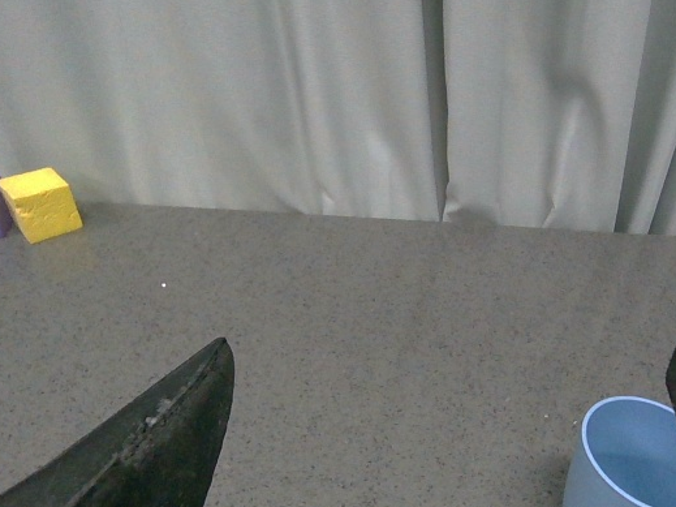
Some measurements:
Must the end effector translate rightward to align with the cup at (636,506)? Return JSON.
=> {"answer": true}
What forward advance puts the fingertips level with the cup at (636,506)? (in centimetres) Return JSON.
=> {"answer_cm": 8.6}
